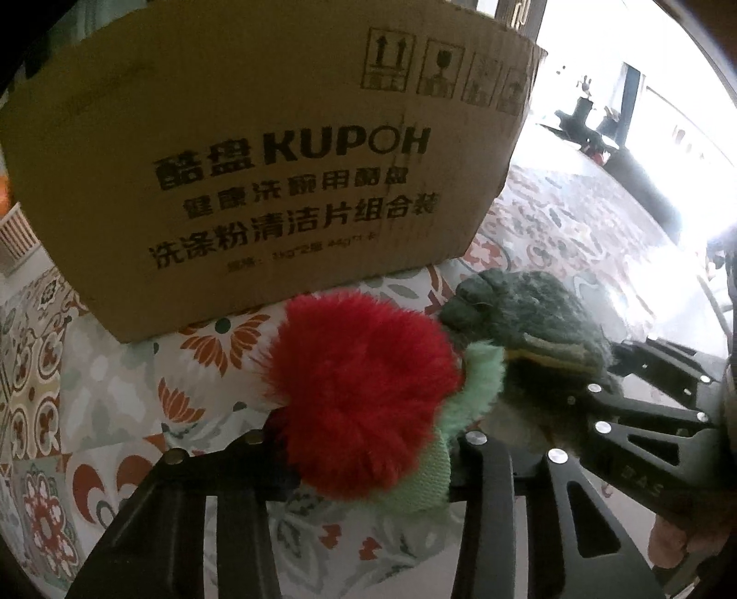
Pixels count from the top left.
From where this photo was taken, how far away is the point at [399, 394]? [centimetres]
Somewhere near 7.7 cm.
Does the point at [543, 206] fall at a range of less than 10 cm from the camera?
no
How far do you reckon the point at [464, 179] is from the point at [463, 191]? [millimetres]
8 mm
